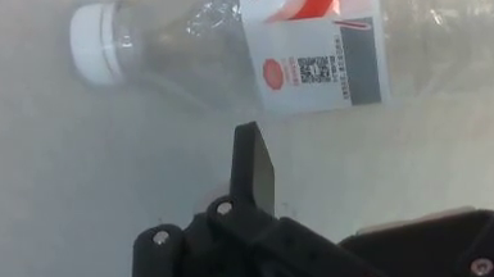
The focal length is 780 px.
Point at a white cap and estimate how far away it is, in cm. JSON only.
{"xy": [93, 46], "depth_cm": 30.1}
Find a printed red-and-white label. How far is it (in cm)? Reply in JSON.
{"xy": [309, 4], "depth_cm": 27.0}
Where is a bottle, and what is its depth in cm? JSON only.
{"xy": [409, 7], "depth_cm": 26.8}
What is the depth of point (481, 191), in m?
0.40
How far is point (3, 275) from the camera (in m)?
0.43
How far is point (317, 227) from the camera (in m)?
0.41
